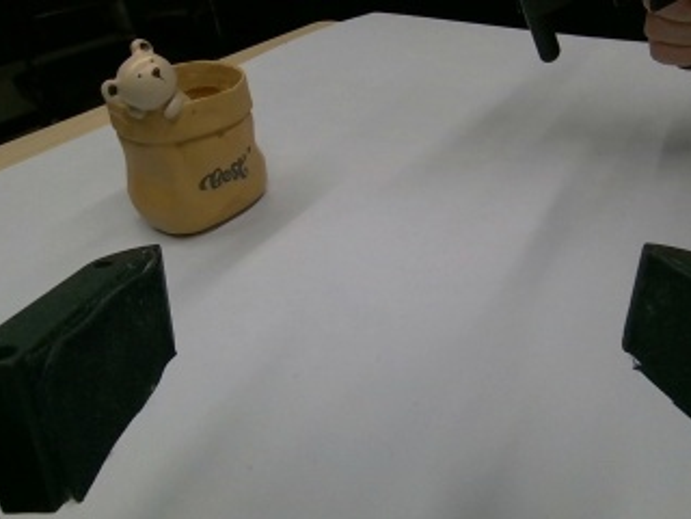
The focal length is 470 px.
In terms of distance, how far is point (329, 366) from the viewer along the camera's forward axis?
0.674ft

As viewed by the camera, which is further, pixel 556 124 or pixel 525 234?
pixel 556 124

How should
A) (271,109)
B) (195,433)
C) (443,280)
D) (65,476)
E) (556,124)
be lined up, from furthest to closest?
(271,109) → (556,124) → (443,280) → (195,433) → (65,476)

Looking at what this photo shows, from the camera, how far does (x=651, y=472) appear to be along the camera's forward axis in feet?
0.525

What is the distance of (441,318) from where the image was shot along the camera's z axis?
0.728ft

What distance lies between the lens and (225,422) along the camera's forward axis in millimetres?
188

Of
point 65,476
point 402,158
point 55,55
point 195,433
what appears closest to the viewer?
point 65,476

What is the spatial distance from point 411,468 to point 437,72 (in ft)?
1.351

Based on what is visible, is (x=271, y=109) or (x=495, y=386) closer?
(x=495, y=386)

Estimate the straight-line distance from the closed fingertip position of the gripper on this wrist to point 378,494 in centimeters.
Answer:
9.4

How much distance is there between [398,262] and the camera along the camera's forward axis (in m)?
0.255

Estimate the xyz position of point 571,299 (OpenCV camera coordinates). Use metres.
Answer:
(0.111, 0.020, 0.225)

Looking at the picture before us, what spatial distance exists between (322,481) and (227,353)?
0.075 m

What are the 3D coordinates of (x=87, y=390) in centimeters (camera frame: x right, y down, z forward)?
(-3.7, 1.9, 6.8)

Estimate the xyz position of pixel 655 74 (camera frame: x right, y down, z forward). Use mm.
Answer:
(301, -179, 439)

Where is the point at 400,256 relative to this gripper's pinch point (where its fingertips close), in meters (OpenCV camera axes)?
(0.016, -0.004, 0.148)

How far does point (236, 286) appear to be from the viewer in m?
0.248

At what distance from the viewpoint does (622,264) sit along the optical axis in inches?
9.47

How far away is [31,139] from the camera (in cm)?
45.5

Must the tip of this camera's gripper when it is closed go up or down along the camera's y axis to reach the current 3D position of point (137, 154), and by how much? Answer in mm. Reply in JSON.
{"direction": "up", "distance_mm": 58}

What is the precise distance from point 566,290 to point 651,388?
60 millimetres

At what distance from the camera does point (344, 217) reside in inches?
11.41

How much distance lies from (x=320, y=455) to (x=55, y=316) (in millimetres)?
129

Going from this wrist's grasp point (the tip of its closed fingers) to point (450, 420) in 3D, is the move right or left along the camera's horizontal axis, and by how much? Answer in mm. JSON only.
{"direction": "right", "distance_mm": 27}

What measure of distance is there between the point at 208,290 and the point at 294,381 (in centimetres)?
7.8

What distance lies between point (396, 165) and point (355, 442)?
21.1 cm

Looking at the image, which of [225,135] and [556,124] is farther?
[556,124]
